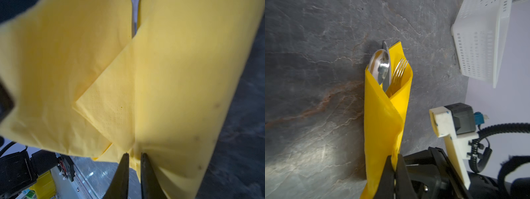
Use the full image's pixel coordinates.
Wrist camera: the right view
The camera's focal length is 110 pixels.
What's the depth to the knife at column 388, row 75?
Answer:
155 millimeters
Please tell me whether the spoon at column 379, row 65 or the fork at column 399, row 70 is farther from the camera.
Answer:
the fork
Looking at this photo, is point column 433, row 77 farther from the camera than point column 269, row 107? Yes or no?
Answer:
yes
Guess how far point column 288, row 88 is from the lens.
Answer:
92 millimeters
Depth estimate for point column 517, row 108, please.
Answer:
508 millimeters
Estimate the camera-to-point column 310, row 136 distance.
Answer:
108 millimeters
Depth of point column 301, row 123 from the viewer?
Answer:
102 millimeters
